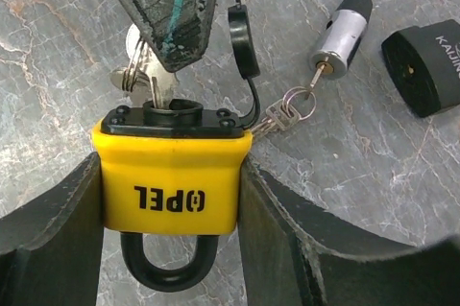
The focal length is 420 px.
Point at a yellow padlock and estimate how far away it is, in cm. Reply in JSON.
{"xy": [174, 150], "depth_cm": 12.1}
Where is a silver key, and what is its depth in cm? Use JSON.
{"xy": [281, 116], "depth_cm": 25.9}
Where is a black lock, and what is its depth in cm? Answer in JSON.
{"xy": [437, 65], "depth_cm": 25.1}
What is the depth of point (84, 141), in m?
0.248
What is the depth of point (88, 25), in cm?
27.4
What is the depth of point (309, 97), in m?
0.268
